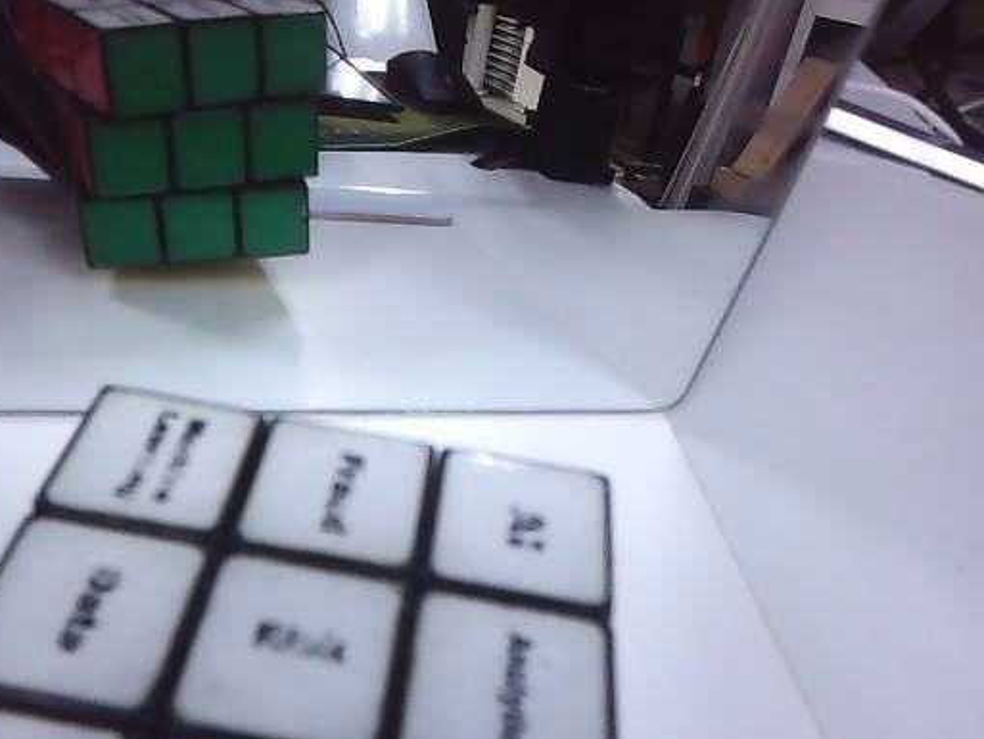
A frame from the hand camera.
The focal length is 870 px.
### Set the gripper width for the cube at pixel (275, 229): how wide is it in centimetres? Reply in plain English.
Probably around 1.6 cm.

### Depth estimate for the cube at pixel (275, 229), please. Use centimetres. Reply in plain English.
21.7 cm or so.

